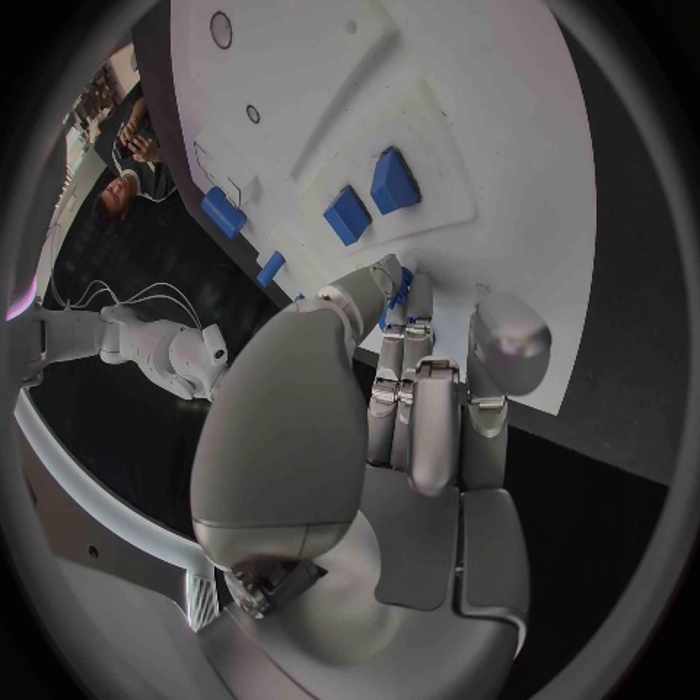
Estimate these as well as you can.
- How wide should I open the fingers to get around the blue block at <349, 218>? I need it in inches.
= 0.8
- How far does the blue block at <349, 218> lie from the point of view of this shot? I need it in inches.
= 3.9
